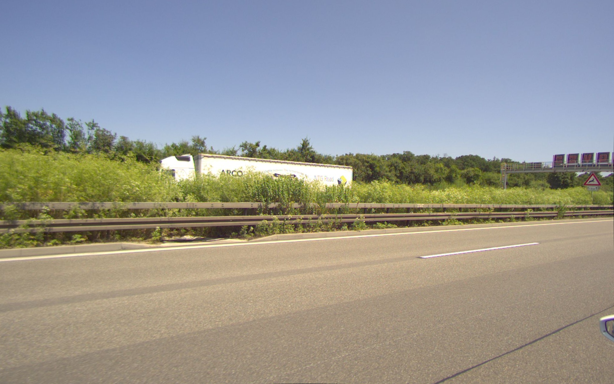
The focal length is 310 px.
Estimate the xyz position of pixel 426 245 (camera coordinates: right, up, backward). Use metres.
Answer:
(3.53, -1.47, -9.49)

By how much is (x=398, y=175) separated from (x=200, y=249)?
154 ft

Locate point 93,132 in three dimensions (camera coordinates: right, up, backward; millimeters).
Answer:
(-20259, 5601, -29536)

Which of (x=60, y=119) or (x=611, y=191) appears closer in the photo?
(x=60, y=119)

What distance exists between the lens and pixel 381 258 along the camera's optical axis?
7.29 metres

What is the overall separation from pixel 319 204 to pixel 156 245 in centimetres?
569

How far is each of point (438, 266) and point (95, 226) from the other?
862 centimetres

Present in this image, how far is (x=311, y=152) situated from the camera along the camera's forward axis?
41855 mm

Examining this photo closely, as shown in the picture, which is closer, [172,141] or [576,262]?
[576,262]

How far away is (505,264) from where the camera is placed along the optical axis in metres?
6.91

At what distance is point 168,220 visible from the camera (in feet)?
30.7

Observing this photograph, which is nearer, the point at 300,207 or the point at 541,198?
the point at 300,207

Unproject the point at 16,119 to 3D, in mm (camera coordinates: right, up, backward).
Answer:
(-25066, 6192, -26969)

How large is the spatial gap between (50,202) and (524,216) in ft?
76.1

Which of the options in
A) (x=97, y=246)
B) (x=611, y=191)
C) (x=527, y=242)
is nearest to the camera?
(x=97, y=246)

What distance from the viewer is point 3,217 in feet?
24.6

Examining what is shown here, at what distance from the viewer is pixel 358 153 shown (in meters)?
47.4

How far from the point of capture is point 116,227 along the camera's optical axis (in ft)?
28.7

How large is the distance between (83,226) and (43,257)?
1366 mm

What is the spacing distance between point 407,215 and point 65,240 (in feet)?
41.2

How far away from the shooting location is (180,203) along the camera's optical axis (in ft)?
31.6

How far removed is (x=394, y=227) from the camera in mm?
13533

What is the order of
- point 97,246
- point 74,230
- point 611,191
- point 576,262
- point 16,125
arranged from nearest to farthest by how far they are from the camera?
1. point 576,262
2. point 97,246
3. point 74,230
4. point 16,125
5. point 611,191
